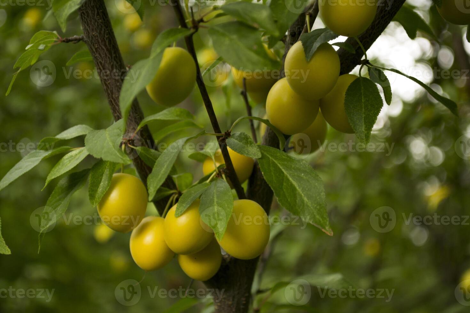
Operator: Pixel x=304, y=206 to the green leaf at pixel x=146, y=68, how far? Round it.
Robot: 4 inches
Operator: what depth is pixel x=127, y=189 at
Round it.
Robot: 14 inches
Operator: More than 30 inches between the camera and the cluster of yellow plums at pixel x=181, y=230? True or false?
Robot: False
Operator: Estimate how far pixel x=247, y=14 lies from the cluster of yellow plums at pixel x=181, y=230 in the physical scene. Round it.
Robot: 5 inches
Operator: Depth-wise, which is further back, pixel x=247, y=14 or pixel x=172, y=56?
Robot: Pixel x=172, y=56
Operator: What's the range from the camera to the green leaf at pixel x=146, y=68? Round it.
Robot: 11 inches
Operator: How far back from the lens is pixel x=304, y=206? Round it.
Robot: 13 inches
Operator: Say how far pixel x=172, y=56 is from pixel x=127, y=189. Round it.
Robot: 3 inches
